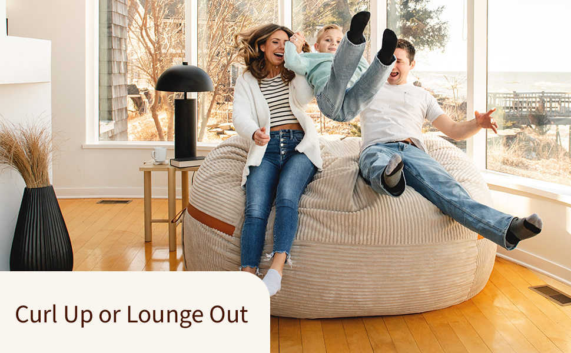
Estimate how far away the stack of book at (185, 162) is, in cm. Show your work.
Edge pixels: (169, 162), (204, 159)
True size ≈ 21.9 cm
Apparent size = √((204 - 169)² + (162 - 159)²) = 35 px
Focal length ≈ 520 px
Depth = focal length · true size / apparent size = 520 · 21.9 / 35 = 325.4 cm
